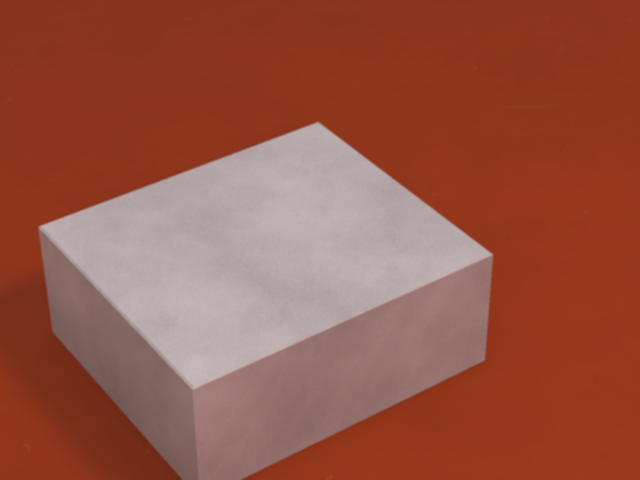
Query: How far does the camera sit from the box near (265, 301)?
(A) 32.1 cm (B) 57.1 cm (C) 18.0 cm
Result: B
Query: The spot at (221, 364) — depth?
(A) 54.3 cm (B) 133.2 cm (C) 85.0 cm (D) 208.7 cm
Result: A
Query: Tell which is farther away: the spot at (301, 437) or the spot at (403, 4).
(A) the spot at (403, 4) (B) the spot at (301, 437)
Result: A
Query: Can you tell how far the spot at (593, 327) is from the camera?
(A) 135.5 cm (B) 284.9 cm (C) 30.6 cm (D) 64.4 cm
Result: D
